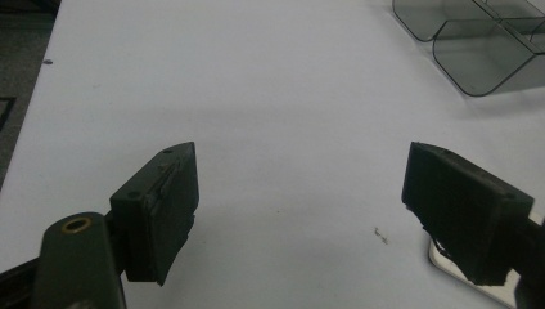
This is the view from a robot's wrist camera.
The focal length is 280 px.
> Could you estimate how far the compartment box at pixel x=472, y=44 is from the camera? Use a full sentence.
The compartment box at pixel x=472, y=44 sits 18.7 centimetres from the camera.
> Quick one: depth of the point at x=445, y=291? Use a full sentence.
Looking through the camera, the point at x=445, y=291 is about 12.0 centimetres away.
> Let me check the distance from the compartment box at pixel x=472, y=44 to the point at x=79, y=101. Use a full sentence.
Going straight from the compartment box at pixel x=472, y=44 to the point at x=79, y=101 covers 24.1 centimetres.
